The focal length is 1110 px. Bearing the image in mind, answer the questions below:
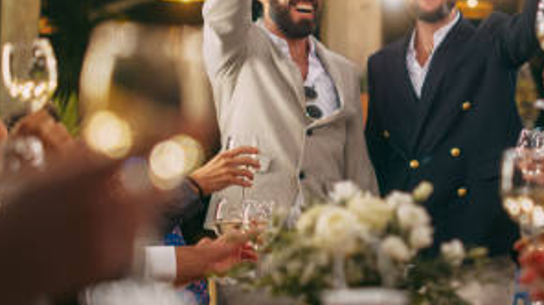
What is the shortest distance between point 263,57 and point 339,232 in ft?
7.19

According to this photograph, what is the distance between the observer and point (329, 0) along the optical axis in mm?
6869

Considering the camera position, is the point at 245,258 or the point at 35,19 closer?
the point at 245,258

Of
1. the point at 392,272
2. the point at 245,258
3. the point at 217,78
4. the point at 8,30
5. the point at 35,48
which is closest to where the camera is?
the point at 392,272

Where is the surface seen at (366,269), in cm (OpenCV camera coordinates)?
(14, 17, 165)

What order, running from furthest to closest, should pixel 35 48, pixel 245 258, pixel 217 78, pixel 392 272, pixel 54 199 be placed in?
pixel 217 78, pixel 35 48, pixel 245 258, pixel 392 272, pixel 54 199

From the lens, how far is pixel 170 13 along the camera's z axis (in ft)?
27.9

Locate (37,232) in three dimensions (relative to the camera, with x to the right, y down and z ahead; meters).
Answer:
(-0.17, 0.06, 0.82)

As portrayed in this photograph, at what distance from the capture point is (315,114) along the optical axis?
3694 mm

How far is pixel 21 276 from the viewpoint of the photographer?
83 centimetres

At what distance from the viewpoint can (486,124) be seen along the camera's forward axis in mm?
3653

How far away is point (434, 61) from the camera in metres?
3.72

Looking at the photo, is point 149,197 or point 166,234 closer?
point 149,197

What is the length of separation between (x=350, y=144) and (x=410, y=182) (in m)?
0.24

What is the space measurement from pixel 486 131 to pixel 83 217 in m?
2.94

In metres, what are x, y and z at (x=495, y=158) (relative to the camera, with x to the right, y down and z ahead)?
(0.73, 0.02, 3.61)

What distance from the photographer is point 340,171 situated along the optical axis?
362 centimetres

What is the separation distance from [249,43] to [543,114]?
154 inches

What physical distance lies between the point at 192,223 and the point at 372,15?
2.70m

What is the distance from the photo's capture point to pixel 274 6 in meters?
3.81

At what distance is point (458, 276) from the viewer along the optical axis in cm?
168

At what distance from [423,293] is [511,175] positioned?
0.24 m

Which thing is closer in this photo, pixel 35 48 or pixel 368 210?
pixel 368 210
